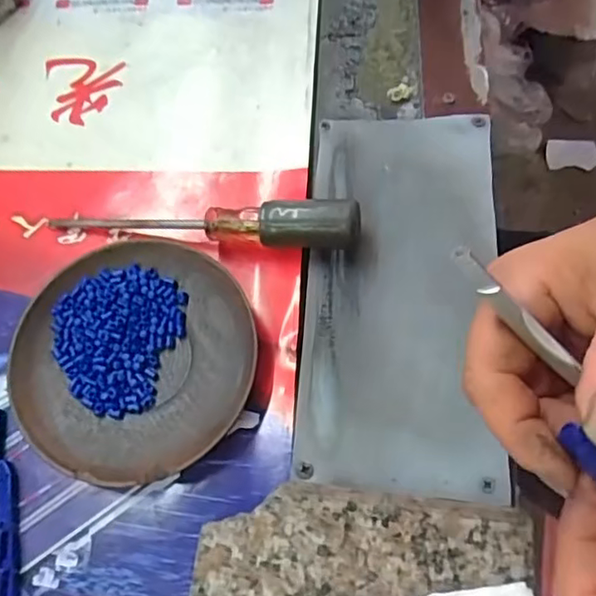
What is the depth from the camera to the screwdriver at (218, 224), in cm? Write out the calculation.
Edge pixels: (48, 224), (360, 224)
Real size across the view ≈ 15.7 cm
Apparent size = 360 - 48 = 312 px
Focal length ≈ 600 px
Depth = focal length · real size / apparent size = 600 · 15.7 / 312 = 30.2 cm
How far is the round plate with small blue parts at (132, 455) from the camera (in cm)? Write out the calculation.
Edge pixels: (7, 366), (256, 365)
Real size across the view ≈ 11.7 cm
Apparent size = √((256 - 7)² + (366 - 365)²) = 249 px
Depth = focal length · real size / apparent size = 600 · 11.7 / 249 = 28.2 cm
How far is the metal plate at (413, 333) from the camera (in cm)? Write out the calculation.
Edge pixels: (384, 121), (403, 494)
Real size across the view ≈ 18.3 cm
Apparent size = √((403 - 384)² + (494 - 121)²) = 373 px
Depth = focal length · real size / apparent size = 600 · 18.3 / 373 = 29.4 cm
